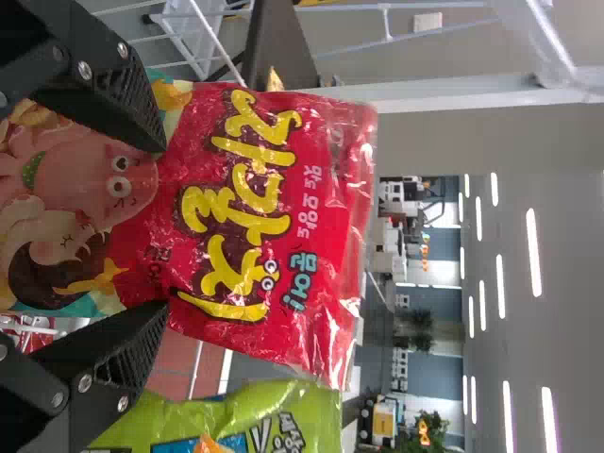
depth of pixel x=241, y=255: 13.9 cm
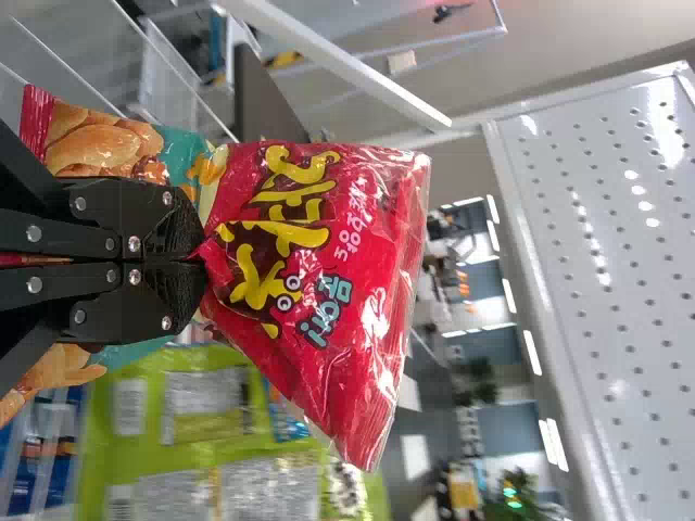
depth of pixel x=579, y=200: 37.3 cm
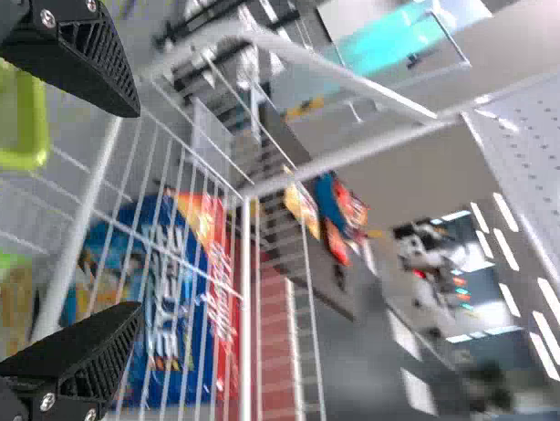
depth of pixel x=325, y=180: 164.2 cm
